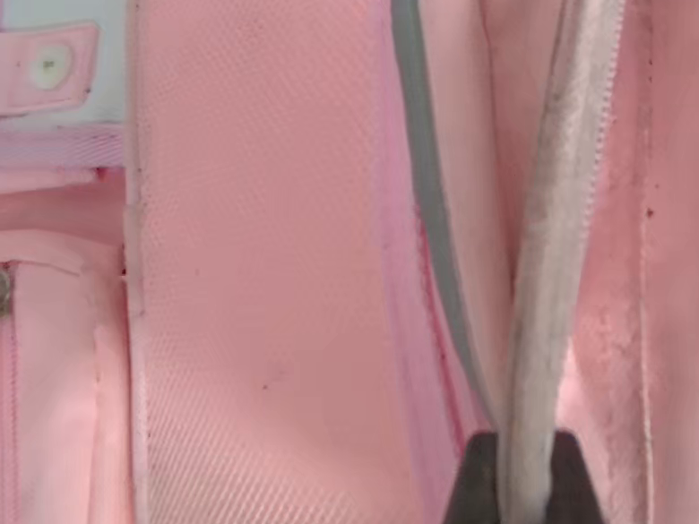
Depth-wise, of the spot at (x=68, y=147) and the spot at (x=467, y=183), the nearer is the spot at (x=467, y=183).
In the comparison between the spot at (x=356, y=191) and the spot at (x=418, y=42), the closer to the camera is the spot at (x=418, y=42).
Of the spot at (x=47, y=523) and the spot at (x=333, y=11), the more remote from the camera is the spot at (x=47, y=523).
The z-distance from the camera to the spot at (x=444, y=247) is 4 in.
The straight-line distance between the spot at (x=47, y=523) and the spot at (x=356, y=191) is 5 in.
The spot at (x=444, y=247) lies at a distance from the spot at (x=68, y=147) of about 7 in.
